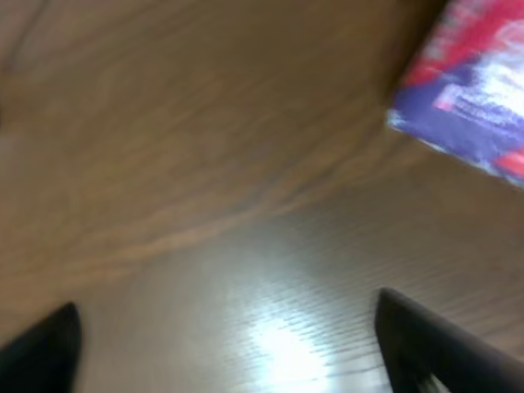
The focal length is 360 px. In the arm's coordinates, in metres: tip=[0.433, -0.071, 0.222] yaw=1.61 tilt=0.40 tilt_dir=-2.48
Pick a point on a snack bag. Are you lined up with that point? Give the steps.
Snack bag: pixel (481, 103)
Spot straight below the gripper: (281, 207)
Error right in the image ~ 0.123 m
Error up in the image ~ 0.078 m
Image right, in the arm's axes = (cos(yaw), sin(yaw)) = (cos(1.61), sin(1.61)) = (-0.039, 0.999)
Image up, in the arm's axes = (-sin(yaw), cos(yaw)) = (-0.999, -0.039)
Move = error right * image right + error up * image up = 0.123 * (-0.039, 0.999) + 0.078 * (-0.999, -0.039) = (-0.083, 0.120) m
Target = tip + move = (0.433, -0.071) + (-0.083, 0.120) = (0.350, 0.049) m
Distance to move = sqrt((-0.083)**2 + 0.120**2) = 0.146 m
Lined up (within 0.02 m)? 0.146 >= 0.02, so no
